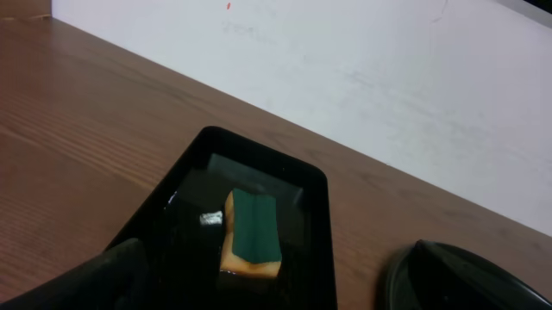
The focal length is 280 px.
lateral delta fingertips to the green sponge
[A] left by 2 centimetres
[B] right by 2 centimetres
A
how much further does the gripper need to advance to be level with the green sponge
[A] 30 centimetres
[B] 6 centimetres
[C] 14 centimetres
C
